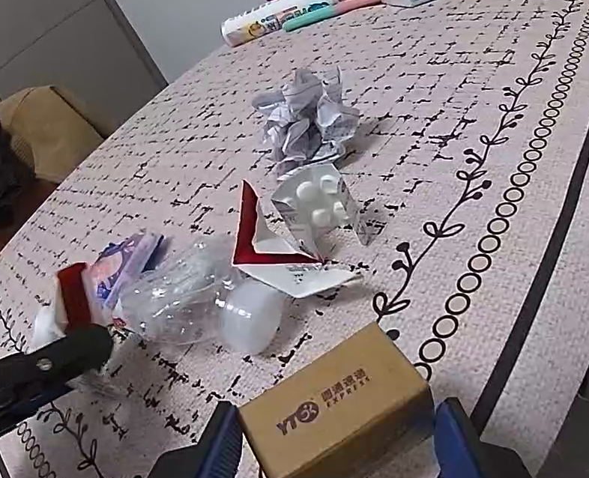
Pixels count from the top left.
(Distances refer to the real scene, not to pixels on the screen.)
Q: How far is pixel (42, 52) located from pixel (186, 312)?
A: 188.5 centimeters
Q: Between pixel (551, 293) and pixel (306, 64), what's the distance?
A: 40.0 centimeters
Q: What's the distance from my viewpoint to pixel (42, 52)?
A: 158.8 centimeters
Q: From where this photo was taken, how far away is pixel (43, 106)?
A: 82.3 centimeters
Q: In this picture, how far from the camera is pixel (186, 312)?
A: 21.5 centimeters
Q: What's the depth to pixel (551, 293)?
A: 16.5 centimeters
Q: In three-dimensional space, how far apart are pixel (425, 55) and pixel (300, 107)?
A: 17.4 centimeters
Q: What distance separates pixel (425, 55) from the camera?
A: 38.0 centimeters
